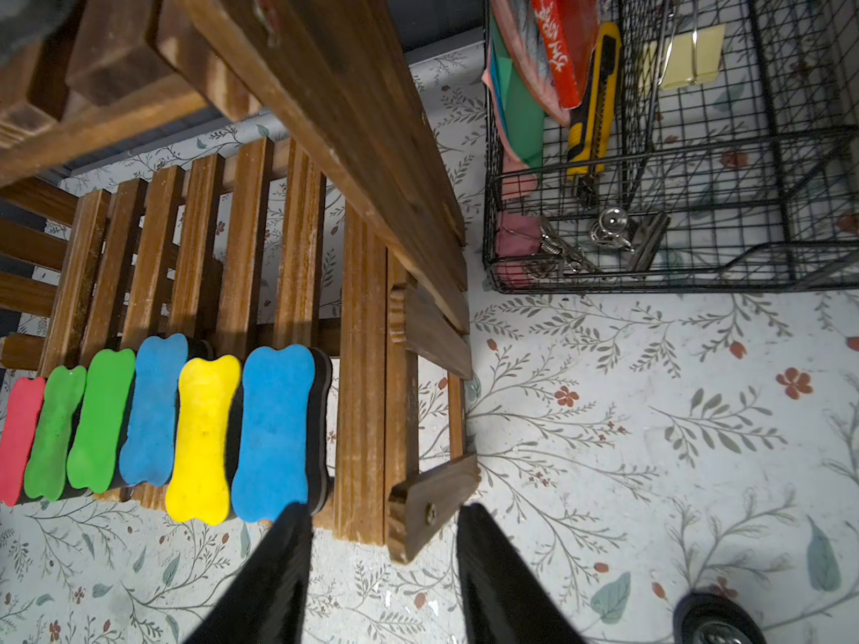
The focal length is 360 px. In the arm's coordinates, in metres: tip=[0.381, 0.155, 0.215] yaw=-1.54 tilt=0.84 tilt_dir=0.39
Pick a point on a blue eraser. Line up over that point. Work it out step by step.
Blue eraser: at (147, 452)
Spot straight below the gripper: (488, 468)
Gap right in the picture ≈ -0.151 m
Gap up in the picture ≈ 0.013 m
Picture right, in the arm's axes = (cos(yaw), sin(yaw)) = (cos(-1.54), sin(-1.54)) = (0.031, -1.000)
Picture up, in the arm's axes = (-sin(yaw), cos(yaw)) = (1.000, 0.031)
Move = gap right × picture right + gap up × picture up = -0.151 × (0.031, -1.000) + 0.013 × (1.000, 0.031) = (0.008, 0.151) m
New position = tip + move = (0.381, 0.155) + (0.008, 0.151) = (0.389, 0.306) m
Distance to move = √(0.008² + 0.151²) = 0.151 m
Already lined up (within 0.02 m)? 0.151 ≥ 0.02, so no
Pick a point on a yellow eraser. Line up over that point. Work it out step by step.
Yellow eraser: at (208, 383)
Spot straight below the gripper: (488, 468)
Gap right in the picture ≈ -0.113 m
Gap up in the picture ≈ 0.043 m
Picture right, in the arm's axes = (cos(yaw), sin(yaw)) = (cos(-1.54), sin(-1.54)) = (0.031, -1.000)
Picture up, in the arm's axes = (-sin(yaw), cos(yaw)) = (1.000, 0.031)
Move = gap right × picture right + gap up × picture up = -0.113 × (0.031, -1.000) + 0.043 × (1.000, 0.031) = (0.039, 0.114) m
New position = tip + move = (0.381, 0.155) + (0.039, 0.114) = (0.420, 0.269) m
Distance to move = √(0.039² + 0.114²) = 0.120 m
Already lined up (within 0.02 m)? 0.120 ≥ 0.02, so no
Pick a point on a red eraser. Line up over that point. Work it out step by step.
Red eraser: at (4, 484)
Spot straight below the gripper: (488, 468)
Gap right in the picture ≈ -0.272 m
Gap up in the picture ≈ -0.007 m
Picture right, in the arm's axes = (cos(yaw), sin(yaw)) = (cos(-1.54), sin(-1.54)) = (0.031, -1.000)
Picture up, in the arm's axes = (-sin(yaw), cos(yaw)) = (1.000, 0.031)
Move = gap right × picture right + gap up × picture up = -0.272 × (0.031, -1.000) + (-0.007) × (1.000, 0.031) = (-0.015, 0.272) m
New position = tip + move = (0.381, 0.155) + (-0.015, 0.272) = (0.366, 0.427) m
Distance to move = √((-0.015)² + 0.272²) = 0.272 m
Already lined up (within 0.02 m)? 0.272 ≥ 0.02, so no
